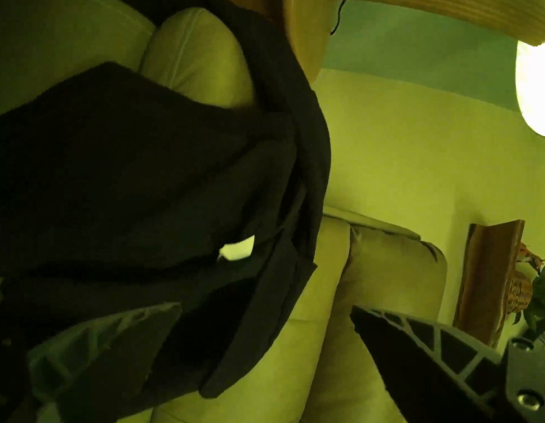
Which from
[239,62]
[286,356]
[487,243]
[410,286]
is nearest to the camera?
[239,62]

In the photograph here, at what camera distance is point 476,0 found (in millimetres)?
374

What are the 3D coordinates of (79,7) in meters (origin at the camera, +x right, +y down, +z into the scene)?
(-0.129, -0.141, 0.152)

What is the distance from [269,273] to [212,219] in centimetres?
6.4

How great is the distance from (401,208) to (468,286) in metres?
0.425

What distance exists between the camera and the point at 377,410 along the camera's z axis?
572mm

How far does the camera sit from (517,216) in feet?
3.513

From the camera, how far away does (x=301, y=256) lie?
0.257 m

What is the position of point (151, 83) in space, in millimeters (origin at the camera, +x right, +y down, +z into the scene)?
(-72, -78, 157)

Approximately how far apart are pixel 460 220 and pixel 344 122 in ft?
2.216

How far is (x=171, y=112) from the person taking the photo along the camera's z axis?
0.162m

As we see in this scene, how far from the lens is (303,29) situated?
405mm

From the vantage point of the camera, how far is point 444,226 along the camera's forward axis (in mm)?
1125

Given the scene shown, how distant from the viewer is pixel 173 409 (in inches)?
20.57

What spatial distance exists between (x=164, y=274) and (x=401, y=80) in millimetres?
1458

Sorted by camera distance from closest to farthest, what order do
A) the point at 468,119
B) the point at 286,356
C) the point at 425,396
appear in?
the point at 425,396 → the point at 286,356 → the point at 468,119

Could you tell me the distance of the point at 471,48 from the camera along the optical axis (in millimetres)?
919

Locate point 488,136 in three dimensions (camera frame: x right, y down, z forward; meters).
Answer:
(1.002, -0.358, 1.151)

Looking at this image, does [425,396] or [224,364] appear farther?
[224,364]

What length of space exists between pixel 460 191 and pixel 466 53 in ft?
1.869

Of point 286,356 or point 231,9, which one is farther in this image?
point 286,356

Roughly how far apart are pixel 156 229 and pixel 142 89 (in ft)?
0.266

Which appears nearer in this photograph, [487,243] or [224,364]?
[224,364]
